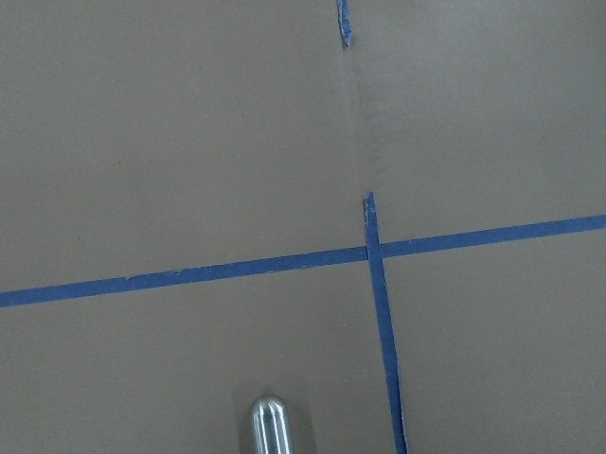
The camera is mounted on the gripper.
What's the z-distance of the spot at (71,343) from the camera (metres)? 0.287 metres
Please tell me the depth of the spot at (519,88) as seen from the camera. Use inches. 12.5 inches
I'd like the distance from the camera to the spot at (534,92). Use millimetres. 319 millimetres
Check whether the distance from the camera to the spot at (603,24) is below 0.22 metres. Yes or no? No
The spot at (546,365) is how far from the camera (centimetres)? 30.1 centimetres
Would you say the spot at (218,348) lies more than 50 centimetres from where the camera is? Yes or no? No
